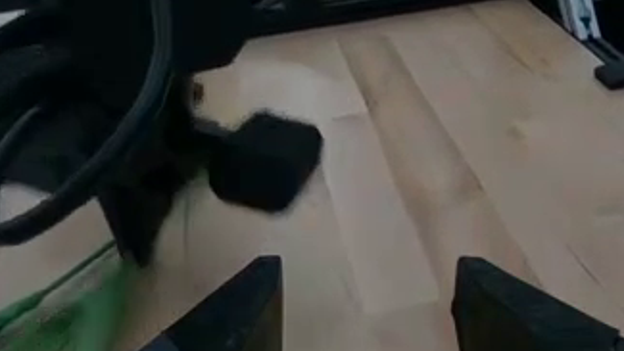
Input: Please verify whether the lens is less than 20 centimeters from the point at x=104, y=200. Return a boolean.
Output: false
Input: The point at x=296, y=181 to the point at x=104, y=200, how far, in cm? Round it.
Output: about 11 centimeters
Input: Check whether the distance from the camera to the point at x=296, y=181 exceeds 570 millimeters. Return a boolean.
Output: false
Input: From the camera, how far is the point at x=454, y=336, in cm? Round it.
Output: about 30 centimeters
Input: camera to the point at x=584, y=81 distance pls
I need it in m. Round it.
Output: about 0.47 meters
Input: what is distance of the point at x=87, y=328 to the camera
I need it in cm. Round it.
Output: about 33 centimeters
